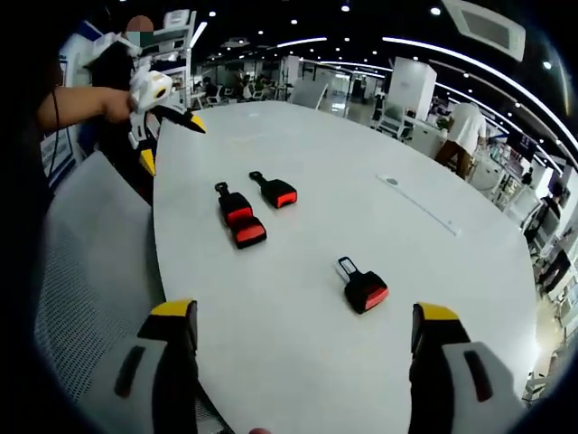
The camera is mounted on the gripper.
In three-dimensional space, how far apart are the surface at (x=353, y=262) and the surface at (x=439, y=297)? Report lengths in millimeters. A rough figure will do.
~176 mm.
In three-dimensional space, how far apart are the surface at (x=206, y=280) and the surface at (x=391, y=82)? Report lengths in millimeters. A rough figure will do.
~5930 mm.
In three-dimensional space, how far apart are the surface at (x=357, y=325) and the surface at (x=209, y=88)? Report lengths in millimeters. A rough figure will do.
~6615 mm.
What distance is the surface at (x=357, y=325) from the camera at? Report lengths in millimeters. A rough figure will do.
~215 mm.
